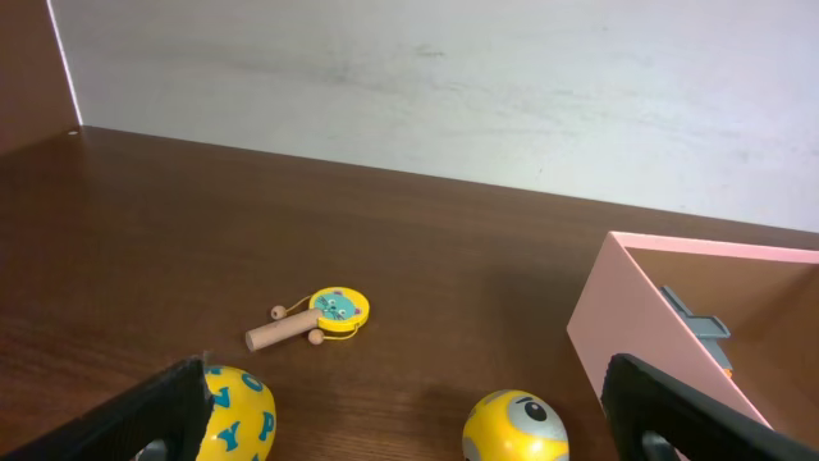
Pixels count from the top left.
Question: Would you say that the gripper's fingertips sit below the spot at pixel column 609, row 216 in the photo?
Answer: yes

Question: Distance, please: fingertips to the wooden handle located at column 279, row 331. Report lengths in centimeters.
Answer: 23.6

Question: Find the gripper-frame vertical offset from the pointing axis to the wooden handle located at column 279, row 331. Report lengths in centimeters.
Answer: down by 12.9

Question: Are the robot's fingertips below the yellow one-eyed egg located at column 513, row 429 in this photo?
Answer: no

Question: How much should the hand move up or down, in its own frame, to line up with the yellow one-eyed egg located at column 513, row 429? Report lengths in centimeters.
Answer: down by 11.5

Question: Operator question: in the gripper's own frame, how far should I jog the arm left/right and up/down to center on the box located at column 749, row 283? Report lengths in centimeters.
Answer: right by 27.8 and down by 11.5

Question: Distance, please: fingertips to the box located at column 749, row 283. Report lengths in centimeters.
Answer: 37.0

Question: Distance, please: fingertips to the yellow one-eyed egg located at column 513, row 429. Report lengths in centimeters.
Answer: 14.9

